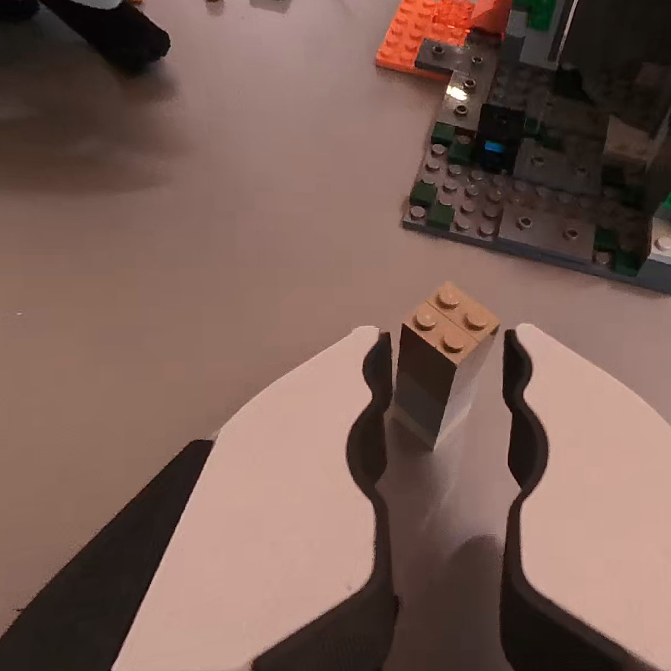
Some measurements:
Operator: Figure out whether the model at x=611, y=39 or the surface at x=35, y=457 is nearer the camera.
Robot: The surface at x=35, y=457 is nearer the lens.
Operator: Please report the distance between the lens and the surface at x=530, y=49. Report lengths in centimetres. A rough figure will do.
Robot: Approximately 24 centimetres.
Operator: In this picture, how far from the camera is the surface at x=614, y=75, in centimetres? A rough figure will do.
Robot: Roughly 24 centimetres.
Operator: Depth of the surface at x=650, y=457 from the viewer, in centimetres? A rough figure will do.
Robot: Depth: 8 centimetres.
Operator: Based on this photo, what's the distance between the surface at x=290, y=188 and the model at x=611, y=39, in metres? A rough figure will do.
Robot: The distance is about 0.14 metres.
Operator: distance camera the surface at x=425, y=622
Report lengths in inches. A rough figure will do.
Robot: Maybe 6 inches.
